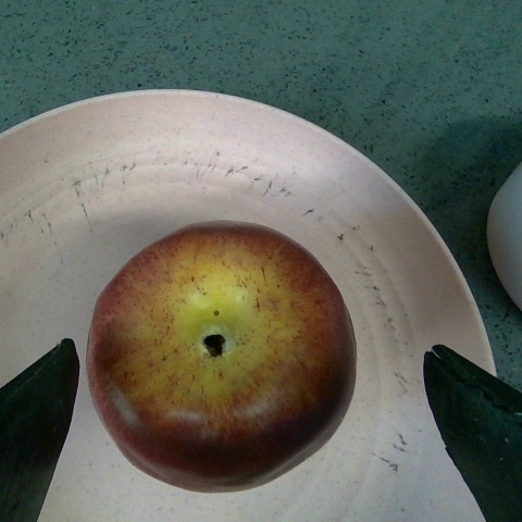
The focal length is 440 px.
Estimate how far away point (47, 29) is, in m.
0.227
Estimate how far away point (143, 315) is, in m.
0.104
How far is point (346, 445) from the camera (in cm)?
16.1
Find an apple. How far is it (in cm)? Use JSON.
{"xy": [221, 350], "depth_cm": 10.1}
